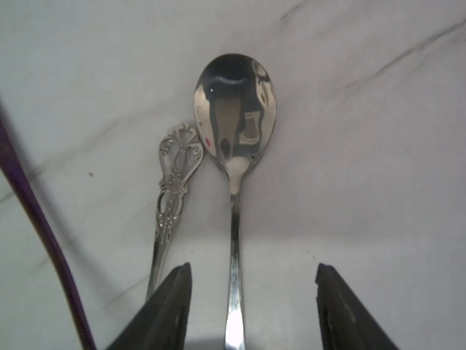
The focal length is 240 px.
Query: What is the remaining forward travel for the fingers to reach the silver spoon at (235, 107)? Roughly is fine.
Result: Approximately 4 centimeters.
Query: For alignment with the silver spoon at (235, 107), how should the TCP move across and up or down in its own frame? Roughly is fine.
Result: 1 centimeter left, 5 centimeters up.
